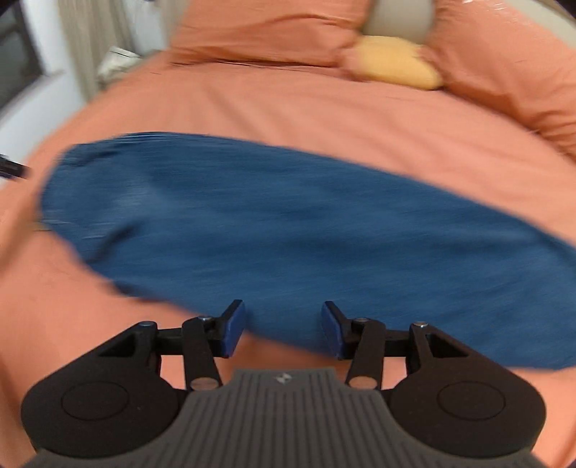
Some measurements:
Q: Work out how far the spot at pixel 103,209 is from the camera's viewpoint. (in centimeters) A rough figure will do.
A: 26 centimeters
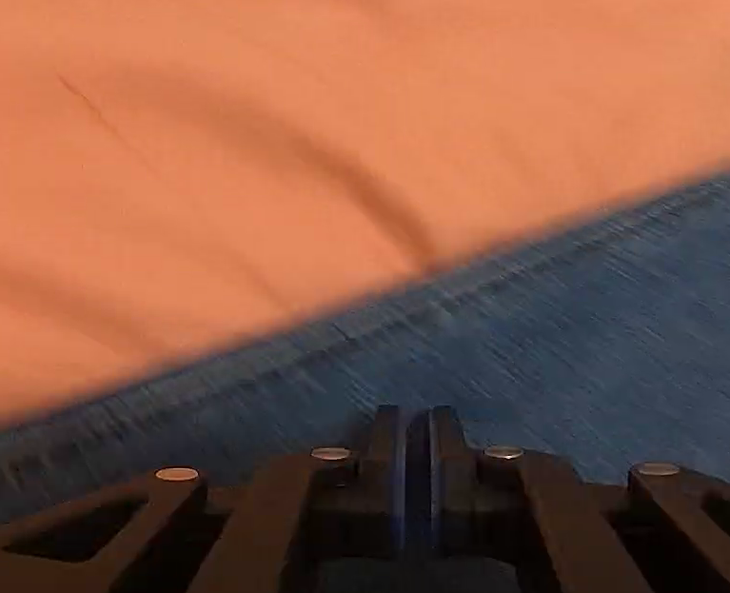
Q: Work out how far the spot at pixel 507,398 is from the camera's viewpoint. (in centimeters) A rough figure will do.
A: 16 centimeters
